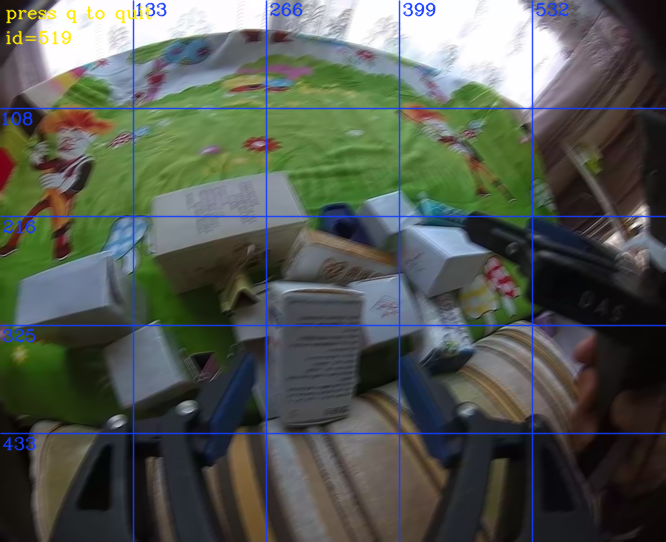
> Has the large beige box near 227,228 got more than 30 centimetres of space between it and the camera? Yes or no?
No
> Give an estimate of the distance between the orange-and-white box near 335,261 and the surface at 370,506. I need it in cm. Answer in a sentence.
Between the orange-and-white box near 335,261 and the surface at 370,506, the distance is 13.3 centimetres.
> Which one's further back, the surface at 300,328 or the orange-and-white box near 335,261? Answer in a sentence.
Of the two, the surface at 300,328 and the orange-and-white box near 335,261, the farther is the orange-and-white box near 335,261.
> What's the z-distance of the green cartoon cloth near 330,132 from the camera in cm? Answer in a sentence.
The distance between the lens and the green cartoon cloth near 330,132 is 30.1 centimetres.
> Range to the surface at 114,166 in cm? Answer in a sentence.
The surface at 114,166 lies at roughly 20.4 centimetres from the camera.
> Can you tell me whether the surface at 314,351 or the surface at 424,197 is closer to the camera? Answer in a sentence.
Comparing the surface at 314,351 with the surface at 424,197, the nearer to the camera is the surface at 314,351.
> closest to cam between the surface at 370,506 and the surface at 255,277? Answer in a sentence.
Of the surface at 370,506 and the surface at 255,277, the camera is closer to the surface at 370,506.
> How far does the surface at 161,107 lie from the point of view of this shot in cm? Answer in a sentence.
From the lens, the surface at 161,107 is about 27.1 centimetres away.
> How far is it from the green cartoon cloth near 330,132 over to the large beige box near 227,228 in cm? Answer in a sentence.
The 3D distance between the green cartoon cloth near 330,132 and the large beige box near 227,228 comes to 22.7 centimetres.
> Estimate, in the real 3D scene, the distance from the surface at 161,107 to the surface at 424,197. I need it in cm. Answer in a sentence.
In the real scene, the surface at 161,107 and the surface at 424,197 are separated by 38.7 centimetres, point to point.
